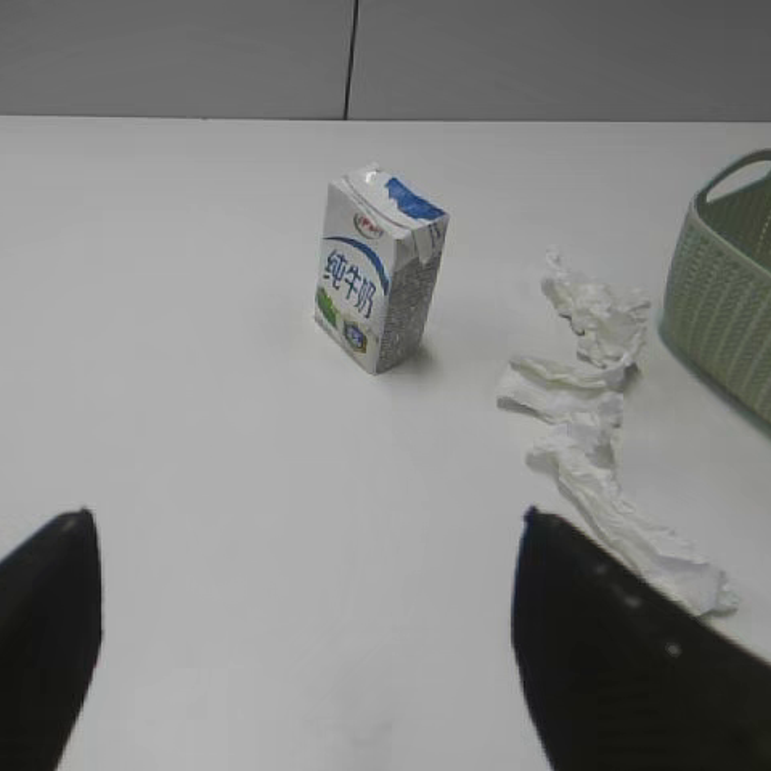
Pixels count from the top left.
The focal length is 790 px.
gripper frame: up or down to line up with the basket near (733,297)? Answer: Down.
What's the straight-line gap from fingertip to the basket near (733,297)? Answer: 408 mm.
